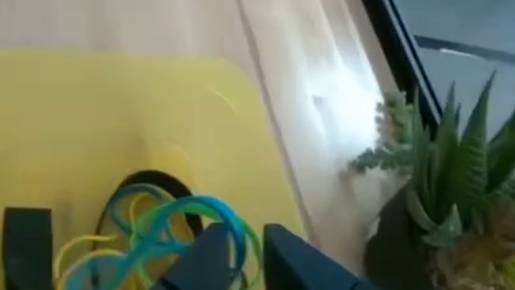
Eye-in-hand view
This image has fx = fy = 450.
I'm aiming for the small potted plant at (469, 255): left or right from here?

right

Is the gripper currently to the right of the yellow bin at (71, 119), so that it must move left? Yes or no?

Yes.

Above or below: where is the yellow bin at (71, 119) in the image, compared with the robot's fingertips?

Above.

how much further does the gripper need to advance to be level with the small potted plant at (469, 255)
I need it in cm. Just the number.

8.0

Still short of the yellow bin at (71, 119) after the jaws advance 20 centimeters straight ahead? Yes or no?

No.

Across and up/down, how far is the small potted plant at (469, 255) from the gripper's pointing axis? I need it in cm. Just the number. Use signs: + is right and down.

10.6, 5.1

